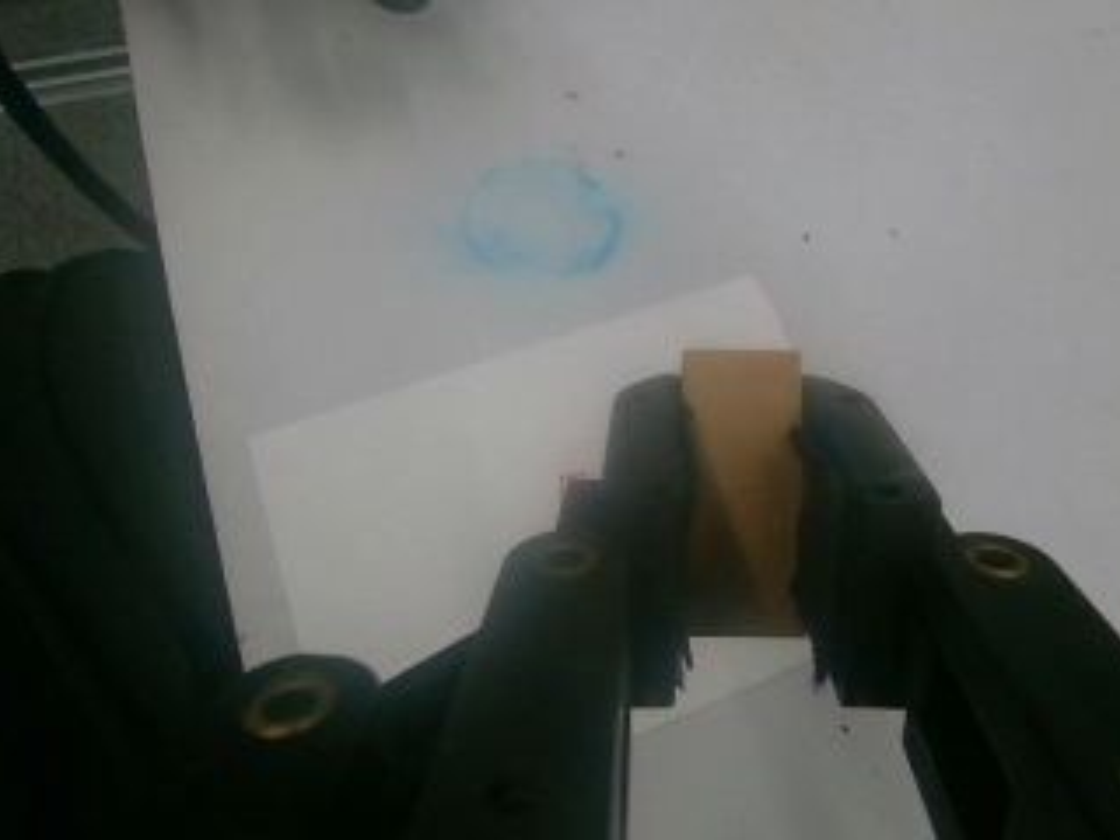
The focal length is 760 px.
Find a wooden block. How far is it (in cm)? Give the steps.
Pixel: (740, 383)
Opposite edges: (742, 351), (742, 635)
Size in the image = 635 - 351 = 284 px
True size ≈ 3.6 cm
Depth = focal length · true size / size in the image = 760 · 3.6 / 284 = 9.6 cm
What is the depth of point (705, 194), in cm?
24.4
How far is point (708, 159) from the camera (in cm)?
25.0
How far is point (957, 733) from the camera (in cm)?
6.7
